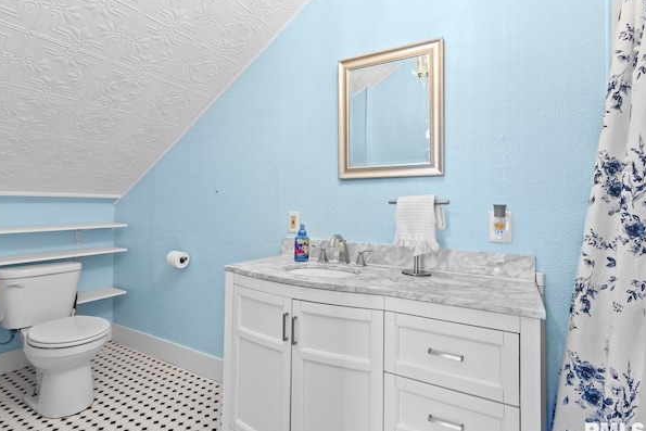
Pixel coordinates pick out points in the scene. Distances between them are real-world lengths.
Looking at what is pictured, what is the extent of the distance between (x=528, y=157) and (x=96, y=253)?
2.69 meters

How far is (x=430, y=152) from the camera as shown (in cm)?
157

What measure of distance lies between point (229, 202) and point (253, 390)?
1.13 m

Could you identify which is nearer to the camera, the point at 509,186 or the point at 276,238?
the point at 509,186

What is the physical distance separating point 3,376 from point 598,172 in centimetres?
335

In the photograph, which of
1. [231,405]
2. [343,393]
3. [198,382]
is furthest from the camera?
[198,382]

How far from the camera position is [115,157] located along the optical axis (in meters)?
2.32

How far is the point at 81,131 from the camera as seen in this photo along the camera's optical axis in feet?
6.57

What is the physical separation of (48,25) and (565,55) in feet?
6.75

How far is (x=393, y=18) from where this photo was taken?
1.67 metres

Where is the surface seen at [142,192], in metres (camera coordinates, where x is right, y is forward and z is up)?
(-1.35, 2.63, 0.17)

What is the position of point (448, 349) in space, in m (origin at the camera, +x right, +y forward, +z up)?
(0.38, 1.07, -0.41)

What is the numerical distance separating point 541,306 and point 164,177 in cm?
236

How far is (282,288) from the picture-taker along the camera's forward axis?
54.0 inches

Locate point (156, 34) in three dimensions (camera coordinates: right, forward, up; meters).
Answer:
(-0.80, 1.70, 0.87)

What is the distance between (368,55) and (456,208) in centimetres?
85

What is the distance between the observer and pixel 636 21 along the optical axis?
109 cm

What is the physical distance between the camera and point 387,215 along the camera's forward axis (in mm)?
1695

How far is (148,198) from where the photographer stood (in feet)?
8.51

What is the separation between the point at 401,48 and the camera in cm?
164

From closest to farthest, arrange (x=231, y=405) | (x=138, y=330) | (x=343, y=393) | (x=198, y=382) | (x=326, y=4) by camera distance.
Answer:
(x=343, y=393) < (x=231, y=405) < (x=326, y=4) < (x=198, y=382) < (x=138, y=330)

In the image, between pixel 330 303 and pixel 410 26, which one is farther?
pixel 410 26

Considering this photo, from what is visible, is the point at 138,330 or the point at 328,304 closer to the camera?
the point at 328,304
